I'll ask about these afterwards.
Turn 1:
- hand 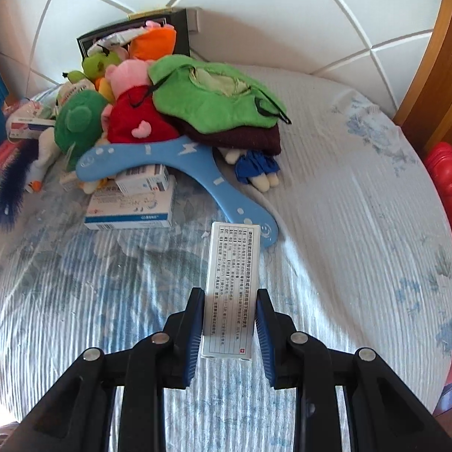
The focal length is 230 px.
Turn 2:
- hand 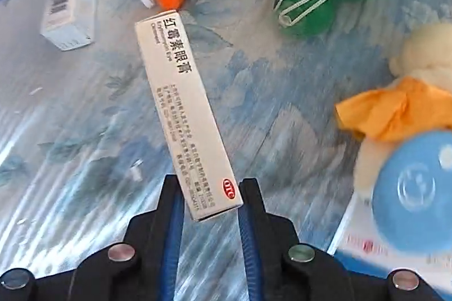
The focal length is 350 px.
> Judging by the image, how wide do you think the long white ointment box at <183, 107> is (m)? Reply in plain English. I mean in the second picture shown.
0.017 m
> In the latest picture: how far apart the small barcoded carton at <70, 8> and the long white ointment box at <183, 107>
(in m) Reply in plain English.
That's roughly 0.167 m.
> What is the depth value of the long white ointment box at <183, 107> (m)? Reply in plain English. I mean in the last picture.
Roughly 0.114 m from the viewpoint.
